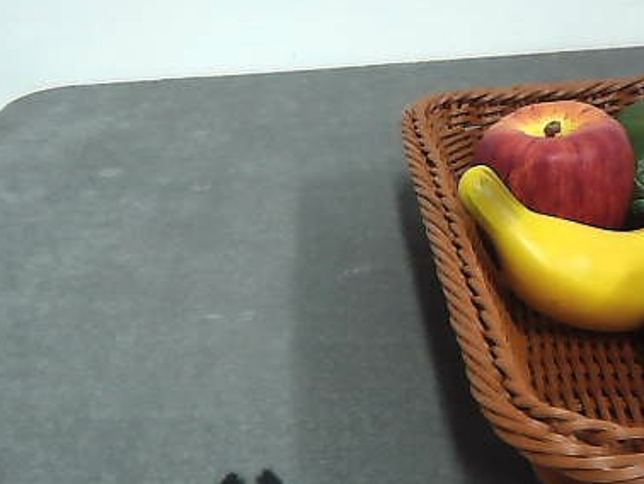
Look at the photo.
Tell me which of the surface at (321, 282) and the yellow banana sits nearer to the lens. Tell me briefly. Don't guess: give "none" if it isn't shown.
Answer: The yellow banana, I think.
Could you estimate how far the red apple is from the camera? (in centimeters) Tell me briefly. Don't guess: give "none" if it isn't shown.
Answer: The camera is 34 centimeters from the red apple.
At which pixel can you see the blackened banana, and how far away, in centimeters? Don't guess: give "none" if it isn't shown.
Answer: none
